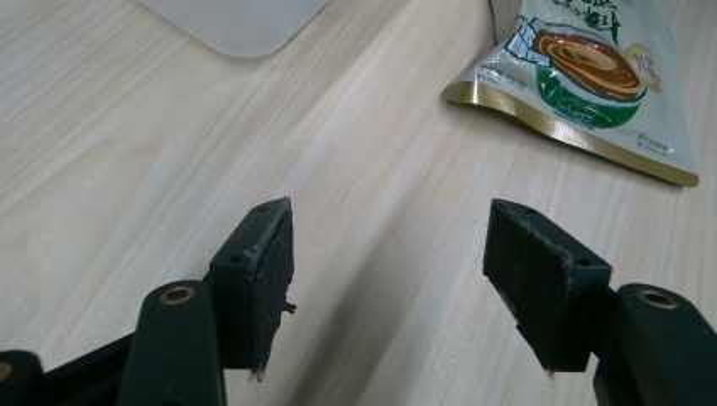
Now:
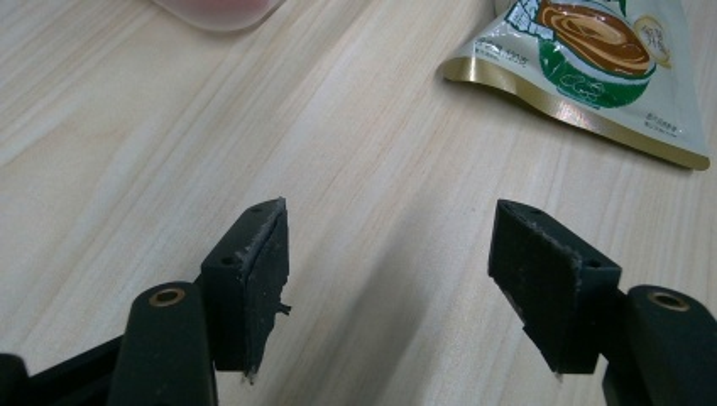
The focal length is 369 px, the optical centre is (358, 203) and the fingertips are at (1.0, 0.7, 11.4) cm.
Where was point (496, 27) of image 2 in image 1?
[496, 55]
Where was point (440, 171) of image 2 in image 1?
[445, 186]
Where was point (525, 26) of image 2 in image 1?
[523, 53]
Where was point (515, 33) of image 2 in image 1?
[514, 60]
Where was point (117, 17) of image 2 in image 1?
[153, 45]
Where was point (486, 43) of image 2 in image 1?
[487, 68]
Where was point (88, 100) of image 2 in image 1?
[126, 119]
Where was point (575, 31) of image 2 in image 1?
[570, 58]
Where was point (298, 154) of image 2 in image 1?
[315, 169]
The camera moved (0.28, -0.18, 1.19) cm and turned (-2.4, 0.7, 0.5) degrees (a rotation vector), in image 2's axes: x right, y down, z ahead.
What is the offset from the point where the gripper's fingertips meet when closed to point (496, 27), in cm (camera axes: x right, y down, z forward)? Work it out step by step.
Same point in image 1: (496, 55)
Lens distortion: small
Corrected for the turn = (496, 55) rotated by (2.4, -0.7, -0.5) degrees = (492, 36)
Disparity in y = 36 - 27 = 9 px, too small to triangulate
Depth by eye ≈ 15.0 cm
Right of the camera = (x - centre x) · depth / focal length = (496 - 358) · 15.0 / 369 = 5.6 cm
Down from the camera = (y - centre y) · depth / focal length = (27 - 203) · 15.0 / 369 = -7.2 cm
From the fingertips = (right, down, depth) - fingertips = (5.6, -7.2, 15.0) - (1.0, 0.7, 11.4) = (4.6, -7.9, 3.6) cm
Would closing now pinch that exact spot? no
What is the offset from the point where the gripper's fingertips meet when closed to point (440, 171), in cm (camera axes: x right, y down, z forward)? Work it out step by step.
Same point in image 1: (445, 186)
Lens distortion: small
Corrected for the turn = (445, 186) rotated by (2.4, -0.7, -0.5) degrees = (440, 170)
Disparity in y = 170 - 171 = -1 px, too small to triangulate
Depth by eye ≈ 14.7 cm
Right of the camera = (x - centre x) · depth / focal length = (440 - 358) · 14.7 / 369 = 3.3 cm
Down from the camera = (y - centre y) · depth / focal length = (171 - 203) · 14.7 / 369 = -1.3 cm
From the fingertips = (right, down, depth) - fingertips = (3.3, -1.3, 14.7) - (1.0, 0.7, 11.4) = (2.3, -2.0, 3.3) cm
Would closing now pinch that exact spot? no
